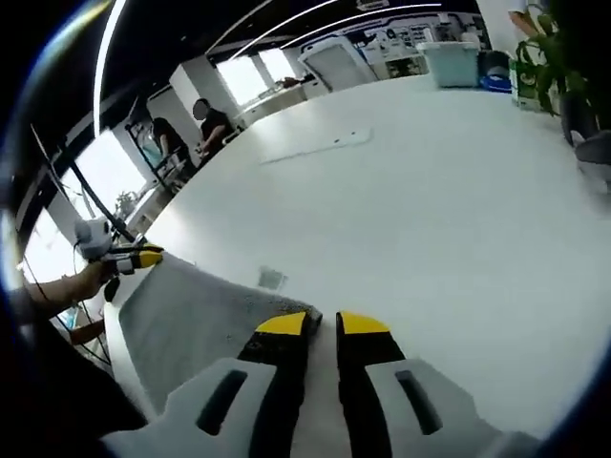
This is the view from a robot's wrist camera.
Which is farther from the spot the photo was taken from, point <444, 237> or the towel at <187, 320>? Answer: The towel at <187, 320> is the farther one.
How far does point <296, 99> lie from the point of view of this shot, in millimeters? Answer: That's 2709 mm.
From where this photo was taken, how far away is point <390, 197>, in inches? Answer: I'd say 7.5 in.
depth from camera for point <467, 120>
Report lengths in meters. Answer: The camera is 0.232 m from point <467, 120>.
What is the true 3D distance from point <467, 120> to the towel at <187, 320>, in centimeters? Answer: Around 48.1 cm.
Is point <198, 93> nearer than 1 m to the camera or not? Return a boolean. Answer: False
